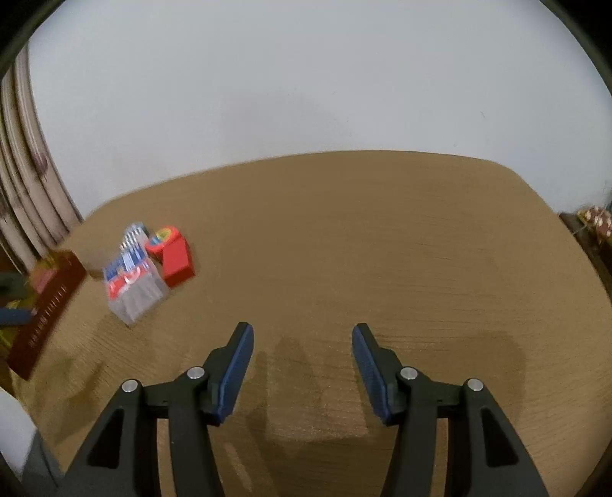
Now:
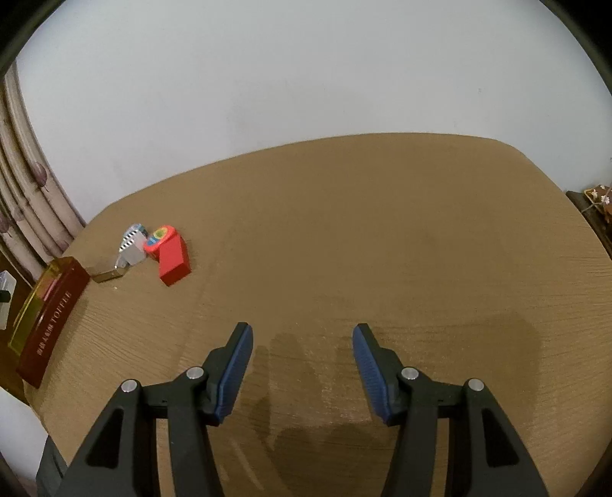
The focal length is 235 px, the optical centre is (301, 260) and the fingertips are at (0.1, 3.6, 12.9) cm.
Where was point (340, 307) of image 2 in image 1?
[337, 313]
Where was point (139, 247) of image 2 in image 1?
[141, 246]
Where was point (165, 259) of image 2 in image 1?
[168, 261]
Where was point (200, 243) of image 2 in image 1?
[201, 246]
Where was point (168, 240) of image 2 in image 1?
[173, 242]
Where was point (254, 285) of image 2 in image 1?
[254, 291]
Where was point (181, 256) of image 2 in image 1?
[186, 258]
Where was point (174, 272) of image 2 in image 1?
[178, 274]
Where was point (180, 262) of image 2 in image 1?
[185, 264]
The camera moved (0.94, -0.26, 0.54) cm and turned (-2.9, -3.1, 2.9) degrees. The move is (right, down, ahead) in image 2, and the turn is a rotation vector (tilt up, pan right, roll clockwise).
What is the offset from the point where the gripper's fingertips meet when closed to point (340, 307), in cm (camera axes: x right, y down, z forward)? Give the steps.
In image 1: (337, 313)
Lens distortion: small
With the camera's turn undone = (337, 313) rotated by (2.9, 3.1, -2.9) degrees = (352, 299)
Shift in x = 352 - 340 = 12 px
Pixels from centre = 352 - 301 = 51 px
Depth = (focal length · move right - pixels from centre · move ahead) / shift = (235 · 0.94 - 51 · 0.54) / 12 = (220.9 - 27.54) / 12 = 193.36 / 12 = 16.1 cm
Right of the camera = (x - centre x) · depth / focal length = (340 - 301) · 16.1 / 235 = 2.7 cm
Down from the camera = (y - centre y) · depth / focal length = (307 - 260) · 16.1 / 235 = 3.2 cm
Offset = (right, down, depth) - fingertips = (2.7, 3.2, 16.1) - (0.1, 3.6, 12.9) = (2.6, -0.4, 3.2) cm
Between the fingers? no
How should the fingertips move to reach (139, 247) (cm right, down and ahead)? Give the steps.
In image 1: (141, 246)
Lens distortion: too large to triangulate
Depth ≈ 25.7 cm
Right of the camera ≈ -21.4 cm
Down from the camera ≈ -1.8 cm
Offset = (right, down, depth) - fingertips = (-21.4, -1.8, 25.7) - (0.1, 3.6, 12.9) = (-21.5, -5.4, 12.8) cm
Between the fingers? no
